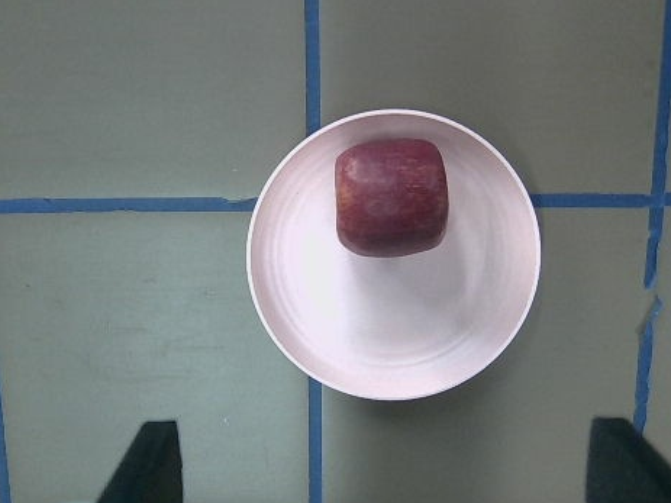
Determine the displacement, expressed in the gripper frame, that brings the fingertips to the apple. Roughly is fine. right 2 centimetres, then up 4 centimetres, then forward 25 centimetres
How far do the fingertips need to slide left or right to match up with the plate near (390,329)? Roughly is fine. right 2 centimetres
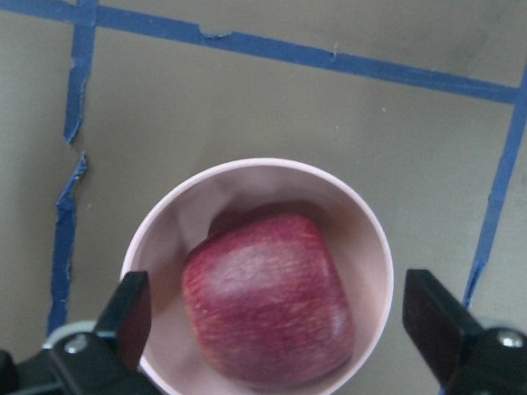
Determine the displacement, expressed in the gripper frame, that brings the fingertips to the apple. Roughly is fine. left 0 centimetres, then down 2 centimetres, then forward 2 centimetres
